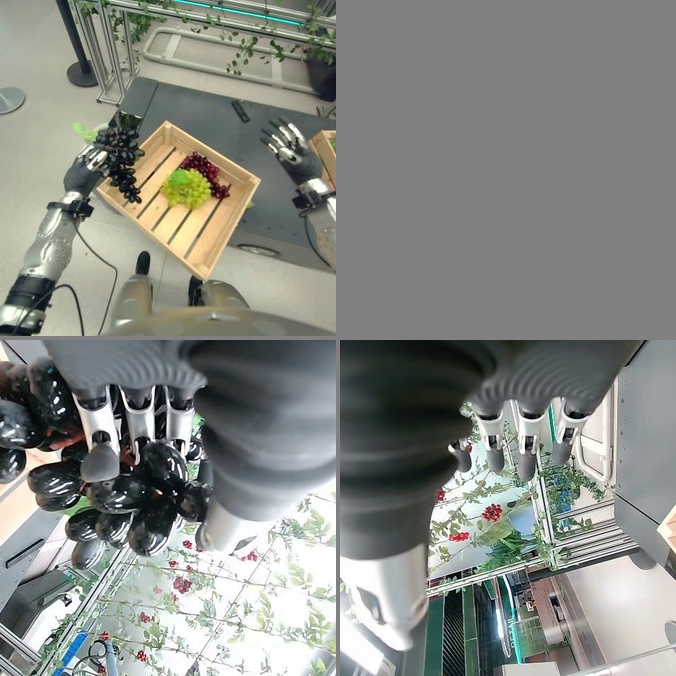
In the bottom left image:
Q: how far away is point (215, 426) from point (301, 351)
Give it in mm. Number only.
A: 24
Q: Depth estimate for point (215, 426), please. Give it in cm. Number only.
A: 6.3
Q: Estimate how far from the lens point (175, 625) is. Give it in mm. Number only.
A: 895
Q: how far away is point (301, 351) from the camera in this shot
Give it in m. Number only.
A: 0.041
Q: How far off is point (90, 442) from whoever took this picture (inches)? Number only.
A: 4.3
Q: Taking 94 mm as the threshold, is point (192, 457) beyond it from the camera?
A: yes
